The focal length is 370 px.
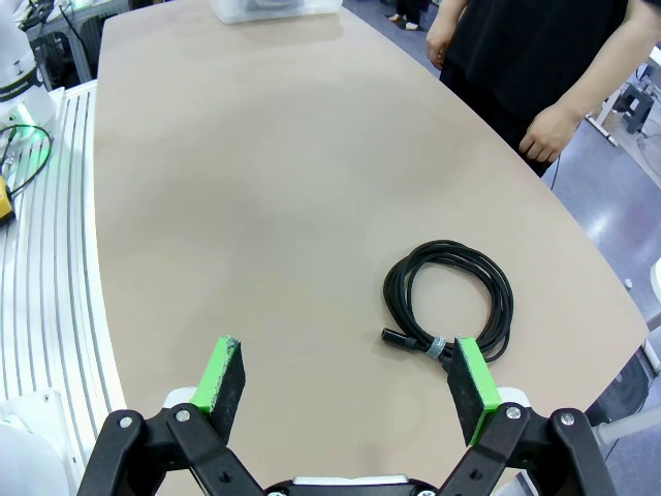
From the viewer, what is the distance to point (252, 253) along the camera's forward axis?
37.8 centimetres

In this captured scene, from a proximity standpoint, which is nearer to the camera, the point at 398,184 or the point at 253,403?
the point at 253,403

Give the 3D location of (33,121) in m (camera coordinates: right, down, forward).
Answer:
(-0.698, -0.319, 0.632)

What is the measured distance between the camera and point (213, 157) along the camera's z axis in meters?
0.450

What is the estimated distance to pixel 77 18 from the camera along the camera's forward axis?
1209mm

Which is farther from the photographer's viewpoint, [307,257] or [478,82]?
[478,82]

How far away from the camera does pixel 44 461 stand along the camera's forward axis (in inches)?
12.31

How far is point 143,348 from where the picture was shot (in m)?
0.309

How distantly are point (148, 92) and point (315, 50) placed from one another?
320mm

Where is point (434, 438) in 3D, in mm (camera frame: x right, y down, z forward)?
(90, 158, 292)

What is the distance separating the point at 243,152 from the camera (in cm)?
46.0

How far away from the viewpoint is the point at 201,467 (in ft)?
0.237

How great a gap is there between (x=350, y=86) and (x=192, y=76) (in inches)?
10.64

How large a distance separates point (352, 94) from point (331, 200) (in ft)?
0.785

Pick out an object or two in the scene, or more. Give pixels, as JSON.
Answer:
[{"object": "small tie", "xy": [438, 346]}]

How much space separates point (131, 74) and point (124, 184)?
300 millimetres

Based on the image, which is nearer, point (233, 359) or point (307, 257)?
point (233, 359)

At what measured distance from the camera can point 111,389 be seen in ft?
1.349
